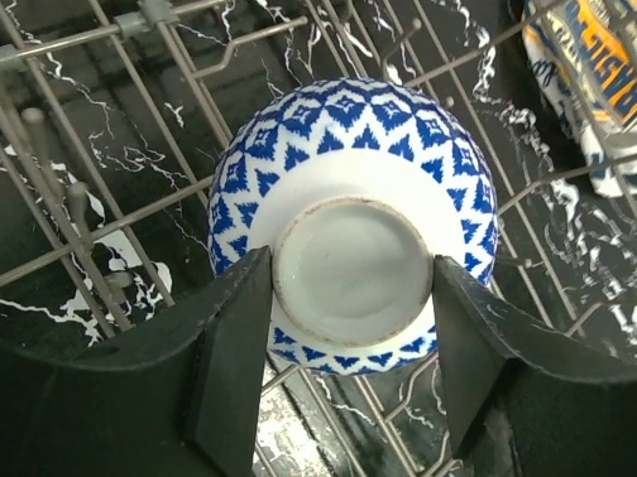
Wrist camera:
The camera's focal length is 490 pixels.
Suppose a robot drags the white printed cloth seen at (614,59) a little to the right. Relative to the image, is that away from the centre or toward the centre? Answer: Away from the centre.
Which direction, right or left, would a camera pan that heads toward the dish rack seen at (147,15)? Answer: Left.
